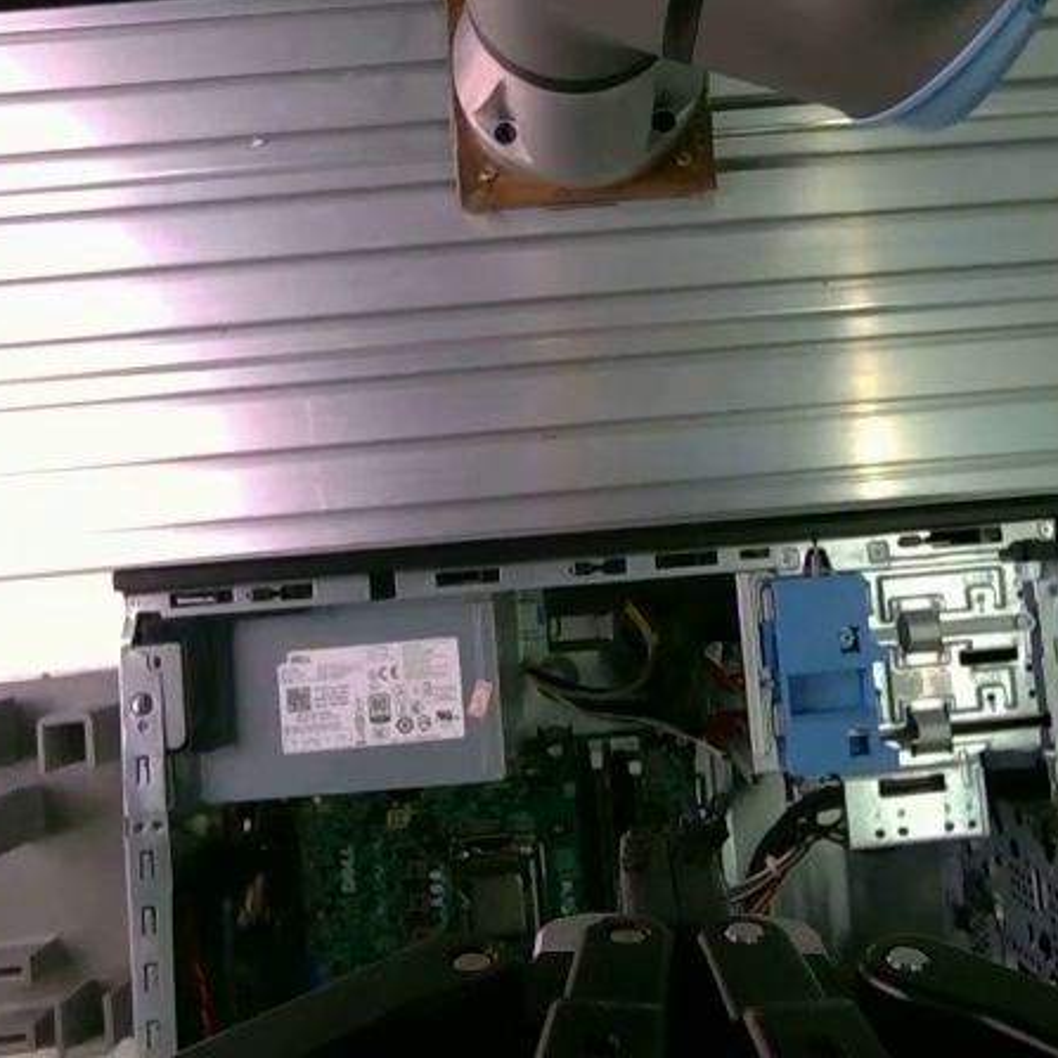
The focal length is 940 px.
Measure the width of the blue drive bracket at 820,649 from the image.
4.2 cm
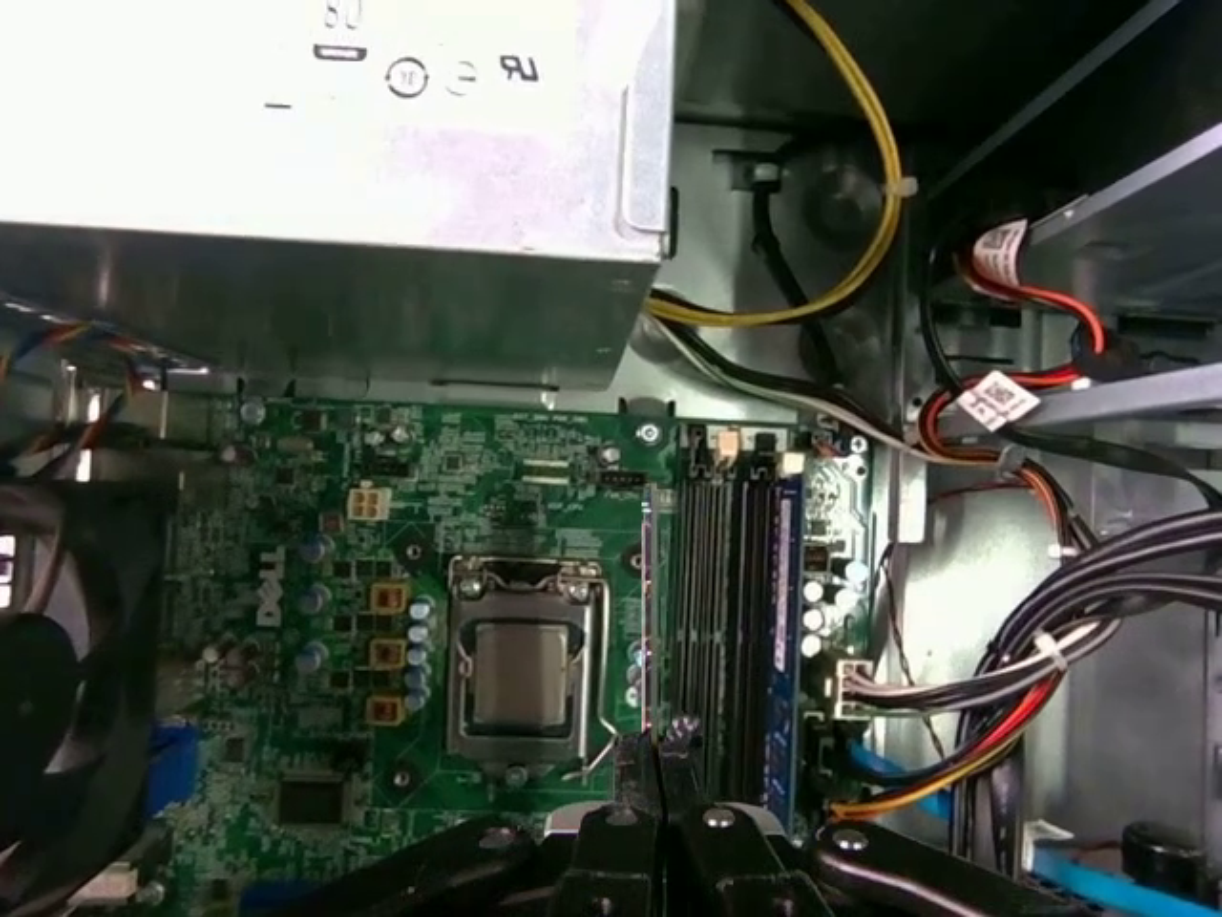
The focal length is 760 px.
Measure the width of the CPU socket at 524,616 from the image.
4.9 cm
